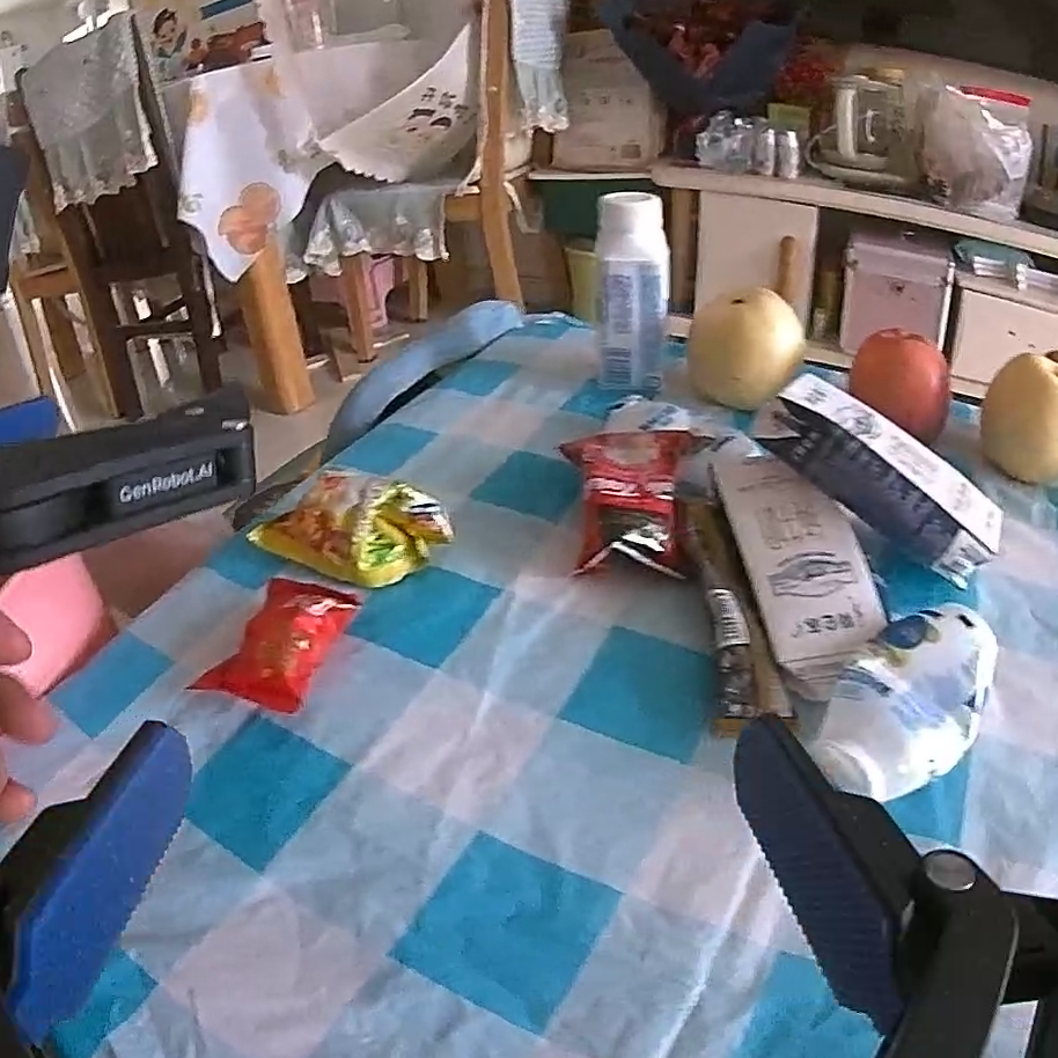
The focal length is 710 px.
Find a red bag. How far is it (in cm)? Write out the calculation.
Pixel: (299, 619)
Edges: (246, 626), (318, 669)
Apparent size = √((318 - 246)² + (669 - 626)²) = 84 px
Physical size ≈ 3.6 cm
Depth = focal length · physical size / apparent size = 710 · 3.6 / 84 = 30.4 cm
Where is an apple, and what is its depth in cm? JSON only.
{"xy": [742, 337], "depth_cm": 41.3}
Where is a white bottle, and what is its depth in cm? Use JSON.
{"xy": [633, 248], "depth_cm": 42.2}
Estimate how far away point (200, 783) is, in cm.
25.6
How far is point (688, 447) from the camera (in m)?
0.377
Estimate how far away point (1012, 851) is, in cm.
18.2
